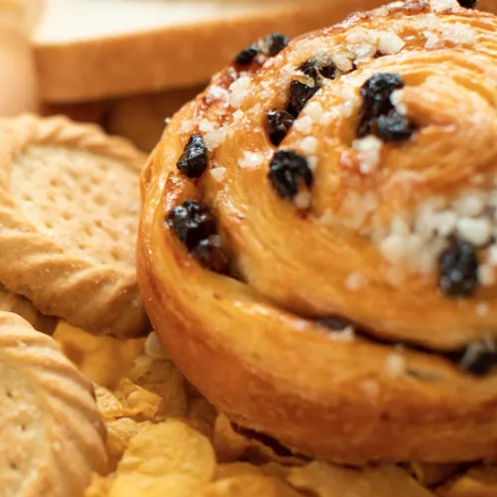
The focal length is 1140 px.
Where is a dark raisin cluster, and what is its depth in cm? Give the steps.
Location: (198, 234)
Endpoints: (181, 205), (221, 271)
Apparent size = sqrt((221 - 181)^2 + (271 - 205)^2) = 77 px
Physical size ≈ 1.3 cm
Distance = focal length * physical size / apparent size = 1140 * 1.3 / 77 = 19.2 cm
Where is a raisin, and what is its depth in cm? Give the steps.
Location: (377, 99)
Endpoints: (358, 136), (391, 73)
Apparent size = sqrt((391 - 358)^2 + (136 - 73)^2) = 71 px
Physical size ≈ 1.2 cm
Distance = focal length * physical size / apparent size = 1140 * 1.2 / 71 = 19.3 cm
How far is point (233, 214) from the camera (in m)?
0.195
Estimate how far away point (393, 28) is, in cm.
20.9
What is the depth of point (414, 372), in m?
0.181
